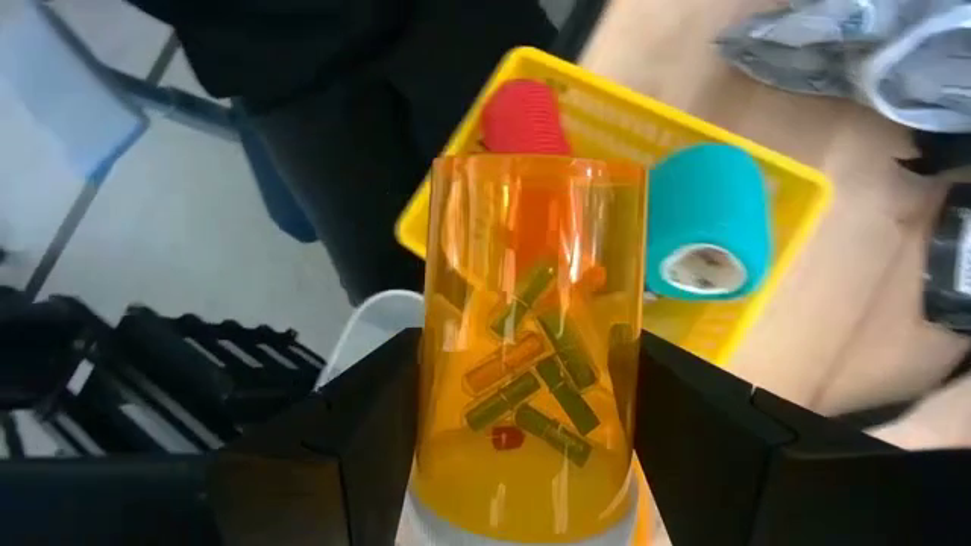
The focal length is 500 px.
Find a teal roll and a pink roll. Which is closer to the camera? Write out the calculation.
Teal roll: pixel (706, 228), depth ≈ 17.6 cm
Pink roll: pixel (524, 114), depth ≈ 21.9 cm
Comparison: 17.6 < 21.9
Closer: teal roll
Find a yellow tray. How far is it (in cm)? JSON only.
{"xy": [759, 160], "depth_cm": 19.9}
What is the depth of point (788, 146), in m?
0.25
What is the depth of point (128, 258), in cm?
114.8
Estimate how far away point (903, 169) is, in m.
0.23
